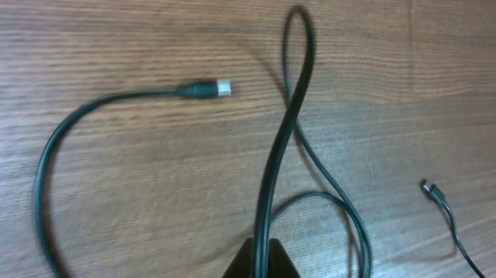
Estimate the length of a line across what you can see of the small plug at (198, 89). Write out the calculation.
Physical size ≈ 3.0 cm
Edges: (178, 92), (230, 87)
Apparent size = √((230 − 178)² + (92 − 87)²) = 52 px
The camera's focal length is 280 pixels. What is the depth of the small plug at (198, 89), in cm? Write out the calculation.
Depth = focal length × physical size ÷ apparent size = 280 × 3.0 ÷ 52 = 16.2 cm
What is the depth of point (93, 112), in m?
0.142
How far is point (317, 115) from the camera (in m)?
0.191
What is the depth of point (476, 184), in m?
0.258
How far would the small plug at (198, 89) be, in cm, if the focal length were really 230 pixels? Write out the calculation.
Depth = focal length × physical size ÷ apparent size = 230 × 3.0 ÷ 52 = 13.3 cm
